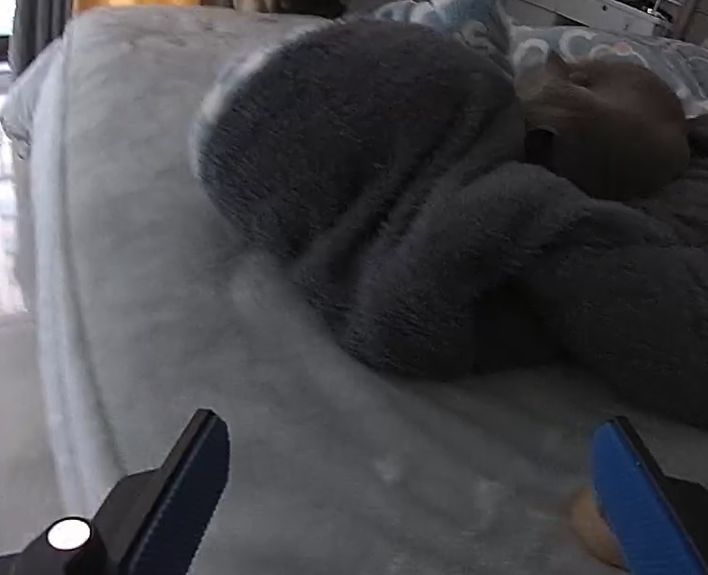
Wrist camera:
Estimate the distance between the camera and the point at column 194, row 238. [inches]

15.5 inches

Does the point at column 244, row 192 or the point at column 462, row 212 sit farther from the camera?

the point at column 244, row 192

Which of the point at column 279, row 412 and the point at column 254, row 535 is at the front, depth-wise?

the point at column 254, row 535

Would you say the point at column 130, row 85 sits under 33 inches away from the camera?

yep

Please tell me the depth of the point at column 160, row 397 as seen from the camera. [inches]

11.0 inches

